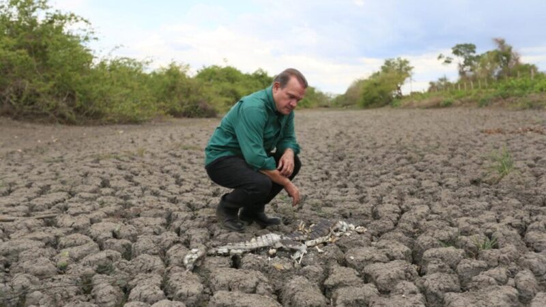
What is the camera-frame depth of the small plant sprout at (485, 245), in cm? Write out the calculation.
Edge pixels: (475, 246), (497, 240)
True size across the line of sight ≈ 15.0 cm
Size in pixels = √((497 − 475)² + (246 − 240)²) = 23 px
Focal length ≈ 520 px
Depth = focal length × true size ÷ size in pixels = 520 × 15.0 ÷ 23 = 339.1 cm
